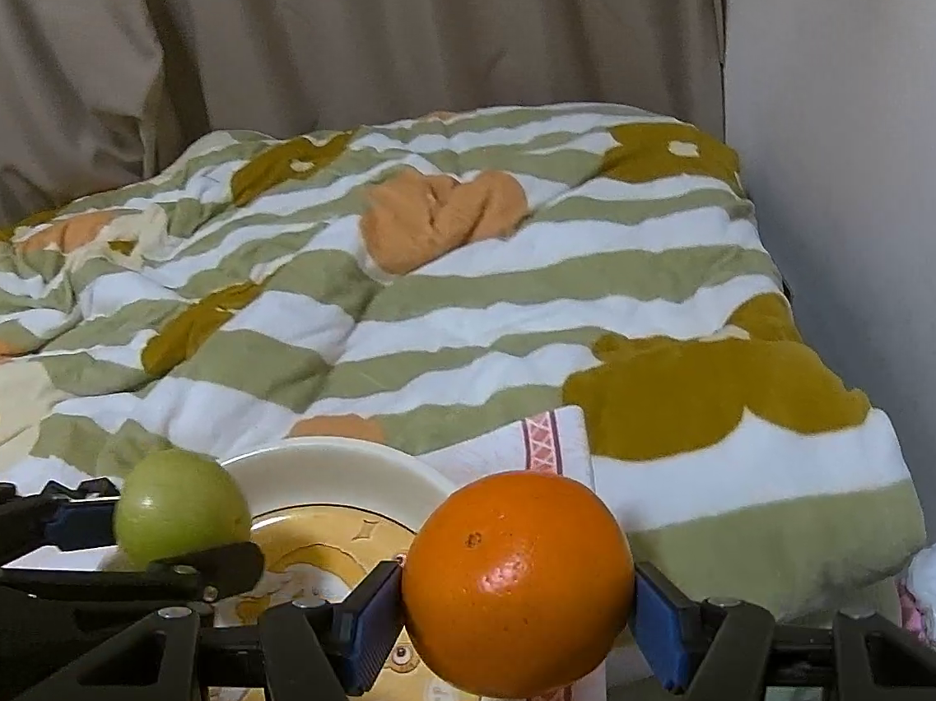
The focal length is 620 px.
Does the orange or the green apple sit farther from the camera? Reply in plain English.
The green apple, I'd say.

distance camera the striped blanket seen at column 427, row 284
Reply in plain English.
About 71.7 centimeters.

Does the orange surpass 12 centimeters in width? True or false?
false

